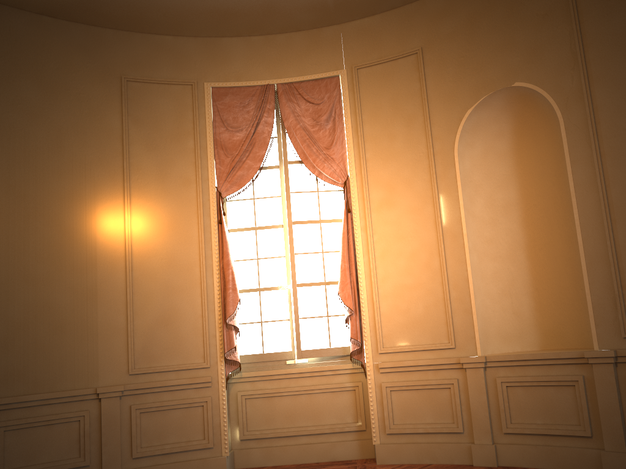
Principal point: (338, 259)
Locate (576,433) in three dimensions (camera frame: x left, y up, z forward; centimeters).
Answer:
(-179, -131, 408)

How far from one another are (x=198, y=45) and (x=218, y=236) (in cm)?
197

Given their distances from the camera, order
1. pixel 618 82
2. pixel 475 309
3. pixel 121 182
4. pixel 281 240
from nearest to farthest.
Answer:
1. pixel 618 82
2. pixel 475 309
3. pixel 121 182
4. pixel 281 240

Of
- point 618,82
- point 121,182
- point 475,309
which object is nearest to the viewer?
point 618,82

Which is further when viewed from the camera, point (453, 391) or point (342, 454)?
point (342, 454)

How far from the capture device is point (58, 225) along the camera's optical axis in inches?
186

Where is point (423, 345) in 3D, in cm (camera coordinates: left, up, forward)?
(-76, -76, 481)

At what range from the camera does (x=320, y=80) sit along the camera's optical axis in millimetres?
5452

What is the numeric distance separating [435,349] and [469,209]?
128cm

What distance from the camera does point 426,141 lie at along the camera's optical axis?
501cm

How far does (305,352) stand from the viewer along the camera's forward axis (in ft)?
16.9

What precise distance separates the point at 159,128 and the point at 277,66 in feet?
4.40

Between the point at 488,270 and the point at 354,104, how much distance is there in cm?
206

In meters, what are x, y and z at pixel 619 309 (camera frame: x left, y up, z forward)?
(-2.02, -0.36, 3.90)

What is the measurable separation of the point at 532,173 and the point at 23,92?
456 cm

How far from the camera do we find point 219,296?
201 inches

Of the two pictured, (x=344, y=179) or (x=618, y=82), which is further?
(x=344, y=179)

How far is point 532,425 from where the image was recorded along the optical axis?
4.30 metres

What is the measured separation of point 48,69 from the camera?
4886mm

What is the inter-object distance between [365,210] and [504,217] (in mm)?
1270

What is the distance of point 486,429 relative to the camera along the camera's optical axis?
14.7 ft

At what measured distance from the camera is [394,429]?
481 centimetres

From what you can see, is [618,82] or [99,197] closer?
[618,82]
